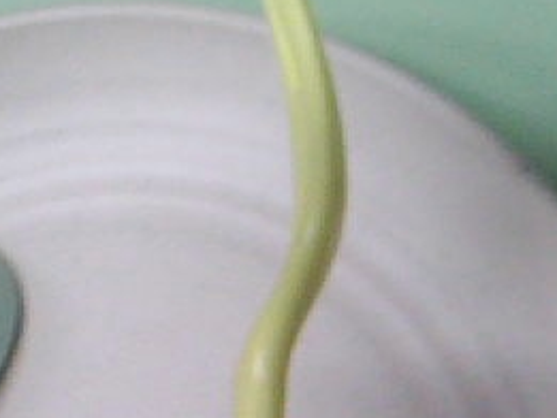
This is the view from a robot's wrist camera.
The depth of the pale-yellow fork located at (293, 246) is 12 centimeters.
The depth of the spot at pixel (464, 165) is 20 centimeters.
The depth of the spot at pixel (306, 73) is 13 centimeters.
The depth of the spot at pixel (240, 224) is 22 centimeters.
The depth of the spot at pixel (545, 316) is 20 centimeters.
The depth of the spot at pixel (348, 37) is 24 centimeters.
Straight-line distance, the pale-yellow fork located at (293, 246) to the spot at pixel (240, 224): 10 centimeters.
